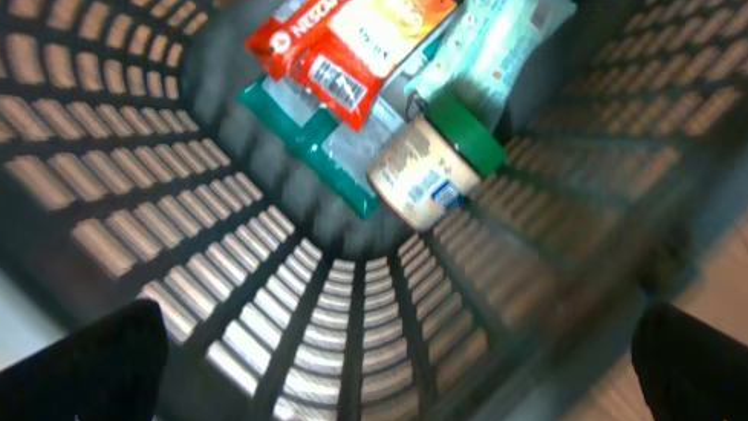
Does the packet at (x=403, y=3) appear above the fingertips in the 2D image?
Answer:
yes
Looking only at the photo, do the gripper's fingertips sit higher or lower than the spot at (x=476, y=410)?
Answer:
higher
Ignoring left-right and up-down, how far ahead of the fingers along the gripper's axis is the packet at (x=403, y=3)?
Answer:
28 cm
